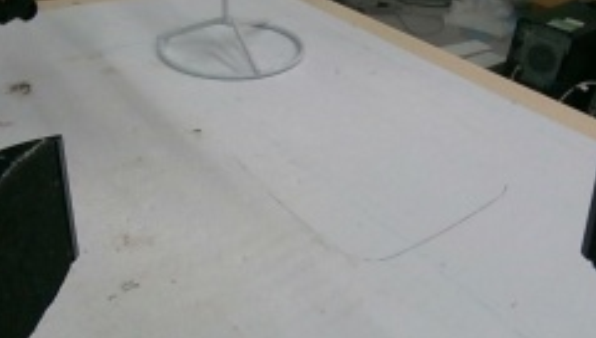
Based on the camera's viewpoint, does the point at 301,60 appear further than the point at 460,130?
Yes

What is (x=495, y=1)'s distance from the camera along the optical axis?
277.5 centimetres

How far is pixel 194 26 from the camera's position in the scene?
20.98 inches

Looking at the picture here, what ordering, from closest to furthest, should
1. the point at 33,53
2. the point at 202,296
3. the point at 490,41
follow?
the point at 202,296 < the point at 33,53 < the point at 490,41

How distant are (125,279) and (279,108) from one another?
0.196 metres

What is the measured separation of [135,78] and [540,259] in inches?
12.89

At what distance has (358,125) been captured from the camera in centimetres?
40.3

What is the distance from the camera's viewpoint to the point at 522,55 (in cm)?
165.4

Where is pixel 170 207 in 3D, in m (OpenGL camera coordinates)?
(-0.074, -0.022, -0.310)

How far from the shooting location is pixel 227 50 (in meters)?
0.503

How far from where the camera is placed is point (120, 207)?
307mm

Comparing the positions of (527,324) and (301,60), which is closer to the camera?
(527,324)

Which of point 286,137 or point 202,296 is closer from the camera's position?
point 202,296

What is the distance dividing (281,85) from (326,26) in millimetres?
159

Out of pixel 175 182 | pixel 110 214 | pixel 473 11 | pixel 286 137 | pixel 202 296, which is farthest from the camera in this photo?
pixel 473 11

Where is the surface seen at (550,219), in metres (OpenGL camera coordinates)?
(0.148, -0.029, -0.327)

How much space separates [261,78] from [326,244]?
0.208 metres

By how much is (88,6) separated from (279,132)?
33.3cm

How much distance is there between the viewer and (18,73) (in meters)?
0.437

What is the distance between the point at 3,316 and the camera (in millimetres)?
67

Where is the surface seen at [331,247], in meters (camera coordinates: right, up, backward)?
(0.017, -0.041, -0.294)

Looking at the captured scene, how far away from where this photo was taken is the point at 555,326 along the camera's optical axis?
0.261m

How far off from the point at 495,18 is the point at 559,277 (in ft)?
8.772
